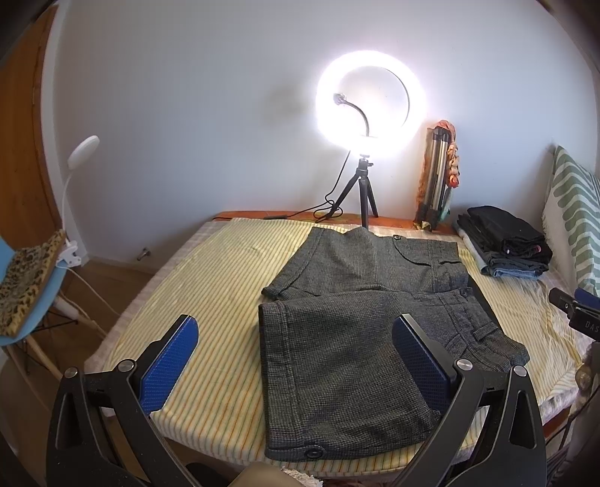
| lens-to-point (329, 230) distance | 54.0 centimeters. |
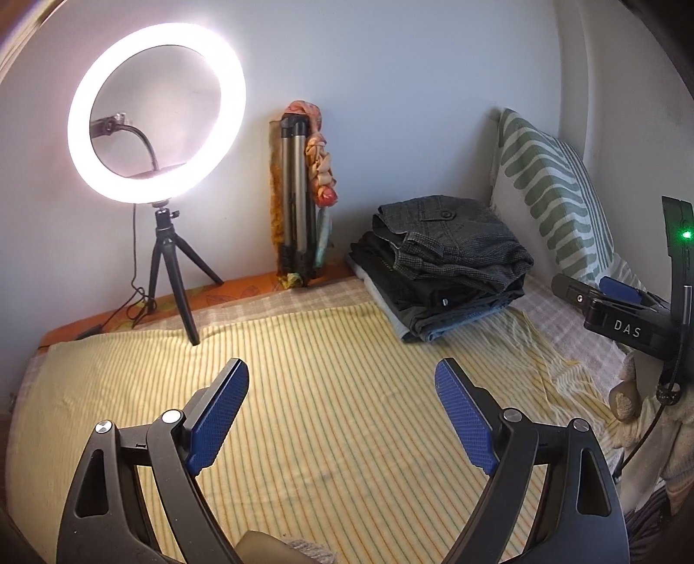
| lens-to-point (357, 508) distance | 18.0 centimeters. |
